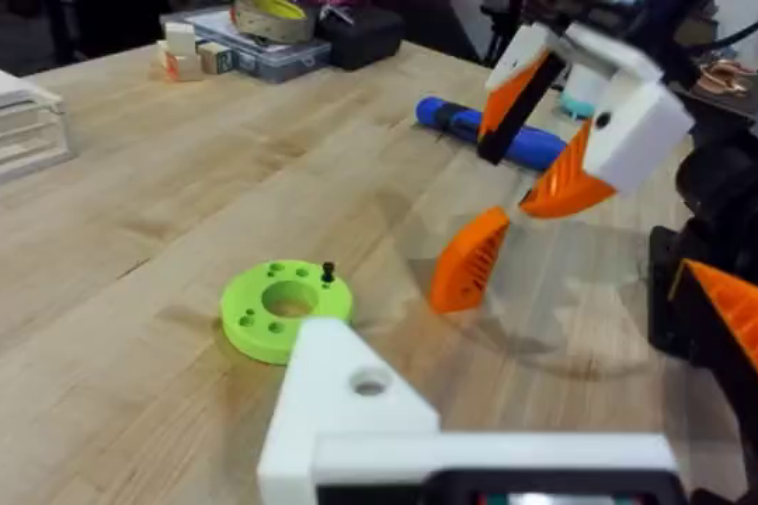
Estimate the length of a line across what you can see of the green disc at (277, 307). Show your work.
Actual span ≈ 7.5 cm
Edge pixels: (230, 340), (320, 279)
Span in the image = √((320 - 230)² + (340 - 279)²) = 109 px
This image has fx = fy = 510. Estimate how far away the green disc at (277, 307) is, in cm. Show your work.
Distance from the camera = focal length × actual span / span in the image = 510 × 7.5 / 109 = 35.1 cm
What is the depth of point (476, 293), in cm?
40.0
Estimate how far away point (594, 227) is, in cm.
55.8
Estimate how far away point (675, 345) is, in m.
0.42
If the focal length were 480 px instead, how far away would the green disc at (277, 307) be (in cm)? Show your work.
Distance from the camera = focal length × actual span / span in the image = 480 × 7.5 / 109 = 33.0 cm
